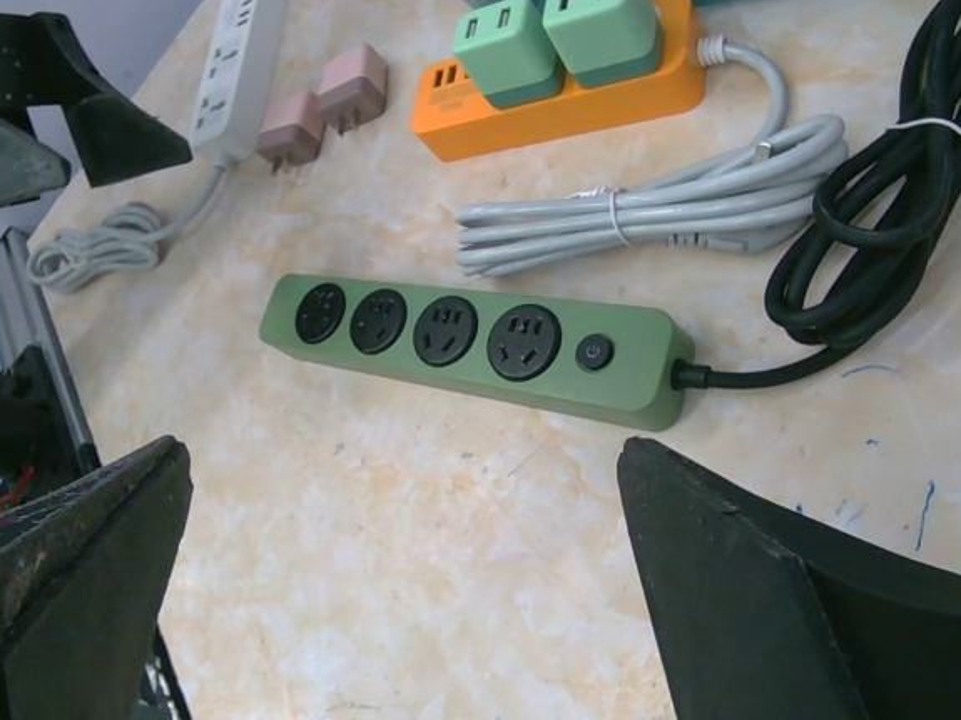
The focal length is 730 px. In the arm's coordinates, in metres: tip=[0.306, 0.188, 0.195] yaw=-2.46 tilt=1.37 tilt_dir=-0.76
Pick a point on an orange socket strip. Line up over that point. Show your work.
Orange socket strip: at (465, 129)
Where the gripper would land: (661, 575)
Offset right in the picture ≈ -0.065 m
Offset up in the picture ≈ 0.239 m
Picture right, in the arm's axes = (cos(yaw), sin(yaw)) = (cos(-2.46), sin(-2.46)) = (-0.777, -0.630)
Picture up, in the arm's axes = (-sin(yaw), cos(yaw)) = (0.630, -0.777)
Move = offset right × picture right + offset up × picture up = -0.065 × (-0.777, -0.630) + 0.239 × (0.630, -0.777) = (0.201, -0.145) m
New position = tip + move = (0.306, 0.188) + (0.201, -0.145) = (0.507, 0.043) m
Distance to move = √(0.201² + (-0.145)²) = 0.248 m
Lined up already (within 0.02 m)? 0.248 ≥ 0.02, so no
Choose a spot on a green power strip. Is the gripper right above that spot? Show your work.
Green power strip: at (572, 358)
Where the gripper would land: (661, 575)
Offset right in the picture ≈ -0.017 m
Offset up in the picture ≈ 0.087 m
Picture right, in the arm's axes = (cos(yaw), sin(yaw)) = (cos(-2.46), sin(-2.46)) = (-0.777, -0.630)
Picture up, in the arm's axes = (-sin(yaw), cos(yaw)) = (0.630, -0.777)
Move = offset right × picture right + offset up × picture up = -0.017 × (-0.777, -0.630) + 0.087 × (0.630, -0.777) = (0.068, -0.057) m
New position = tip + move = (0.306, 0.188) + (0.068, -0.057) = (0.374, 0.131) m
Distance to move = √(0.068² + (-0.057)²) = 0.089 m
Lined up (within 0.02 m)? 0.089 ≥ 0.02, so no
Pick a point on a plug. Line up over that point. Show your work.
Plug: at (602, 24)
Where the gripper would land: (661, 575)
Offset right in the picture ≈ 0.029 m (measured in the arm's xy plane; from this camera angle, the point appears left of the landing spot)
Offset up in the picture ≈ 0.216 m
Picture right, in the arm's axes = (cos(yaw), sin(yaw)) = (cos(-2.46), sin(-2.46)) = (-0.777, -0.630)
Picture up, in the arm's axes = (-sin(yaw), cos(yaw)) = (0.630, -0.777)
Move = offset right × picture right + offset up × picture up = 0.029 × (-0.777, -0.630) + 0.216 × (0.630, -0.777) = (0.114, -0.186) m
New position = tip + move = (0.306, 0.188) + (0.114, -0.186) = (0.420, 0.002) m
Distance to move = √(0.114² + (-0.186)²) = 0.218 m
Lined up already (within 0.02 m)? 0.218 ≥ 0.02, so no
